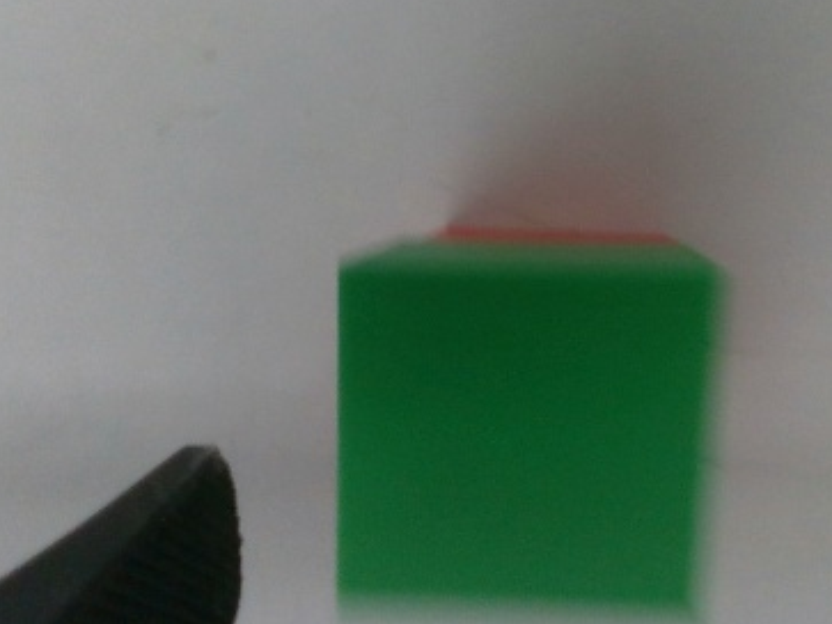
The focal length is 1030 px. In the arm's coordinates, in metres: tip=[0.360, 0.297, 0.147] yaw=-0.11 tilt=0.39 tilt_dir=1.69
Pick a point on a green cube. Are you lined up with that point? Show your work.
Green cube: pixel (523, 425)
Spot straight below the gripper: (548, 514)
Gap right in the image ≈ -0.003 m
Gap up in the image ≈ 0.011 m
Image right, in the arm's axes = (cos(yaw), sin(yaw)) = (cos(-0.11), sin(-0.11)) = (0.994, -0.110)
Image up, in the arm's axes = (-sin(yaw), cos(yaw)) = (0.110, 0.994)
Move = gap right · image right + gap up · image up = -0.003 · (0.994, -0.110) + 0.011 · (0.110, 0.994) = (-0.002, 0.011) m
Goal = tip + move = (0.360, 0.297) + (-0.002, 0.011) = (0.358, 0.308) m
Distance to move = √((-0.002)² + 0.011²) = 0.011 m
Lined up (within 0.02 m)? 0.011 < 0.02, so yes
